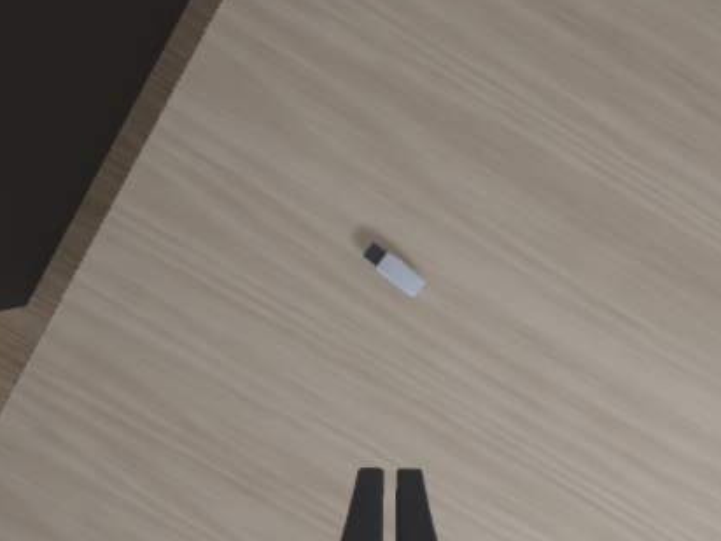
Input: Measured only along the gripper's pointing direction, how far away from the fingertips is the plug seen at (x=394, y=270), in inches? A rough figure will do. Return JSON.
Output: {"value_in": 12}
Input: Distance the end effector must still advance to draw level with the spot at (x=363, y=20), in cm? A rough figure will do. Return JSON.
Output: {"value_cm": 32}
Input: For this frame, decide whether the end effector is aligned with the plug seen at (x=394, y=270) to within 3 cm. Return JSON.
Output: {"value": true}
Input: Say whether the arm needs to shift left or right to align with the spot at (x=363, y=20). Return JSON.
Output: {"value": "left"}
